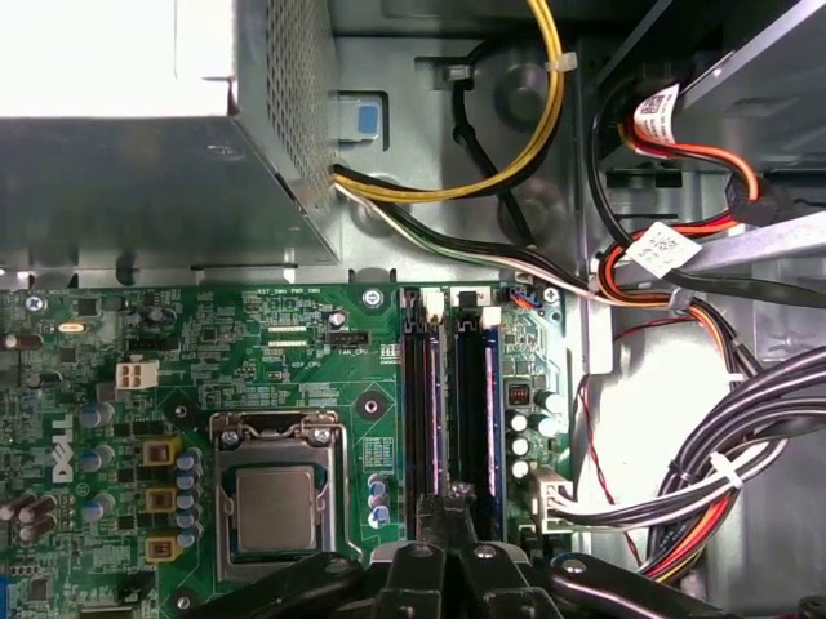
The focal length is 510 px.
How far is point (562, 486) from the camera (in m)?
0.186
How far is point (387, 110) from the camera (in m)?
0.222
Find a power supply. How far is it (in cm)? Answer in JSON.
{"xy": [142, 128], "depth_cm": 6.8}
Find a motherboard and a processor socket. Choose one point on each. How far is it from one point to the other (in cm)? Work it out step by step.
Motherboard: pixel (258, 350), depth: about 20.5 cm
Processor socket: pixel (274, 504), depth: about 19.7 cm
Difference across the image: about 6.0 cm
Depth difference = 20.5 - 19.7 = 0.8 cm
Total distance = sqrt(difference across the image^2 + depth difference^2) = sqrt(6.0^2 + 0.8^2) = 6.1 cm
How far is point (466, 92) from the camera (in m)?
0.223
